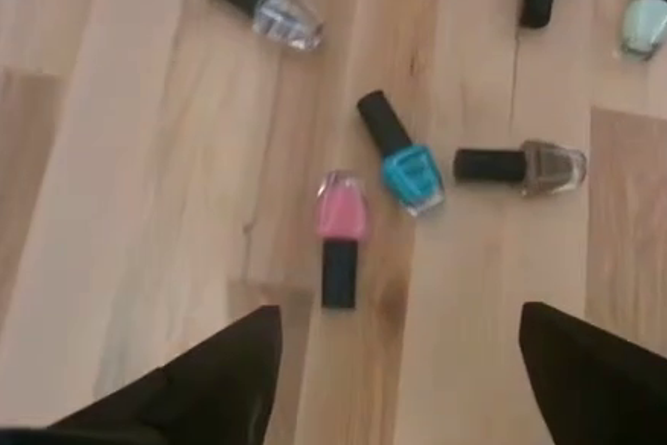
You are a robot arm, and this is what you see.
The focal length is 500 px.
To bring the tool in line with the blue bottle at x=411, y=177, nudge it right.
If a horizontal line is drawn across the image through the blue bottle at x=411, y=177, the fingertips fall below it.
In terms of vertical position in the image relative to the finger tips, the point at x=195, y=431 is further down.
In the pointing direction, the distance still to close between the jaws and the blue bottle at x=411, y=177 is 13 cm.
